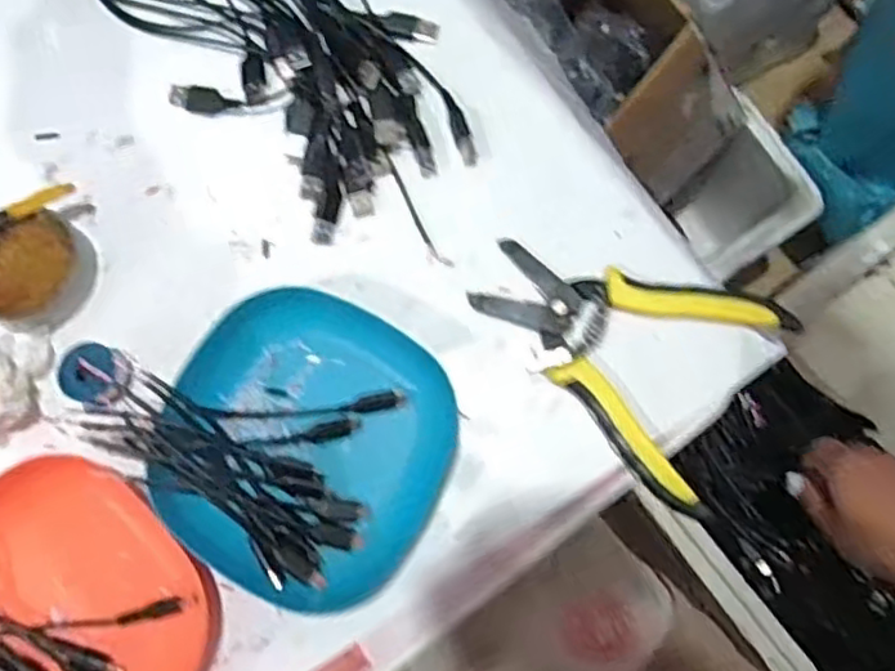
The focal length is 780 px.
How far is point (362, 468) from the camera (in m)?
0.376
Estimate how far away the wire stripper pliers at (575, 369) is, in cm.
41.8
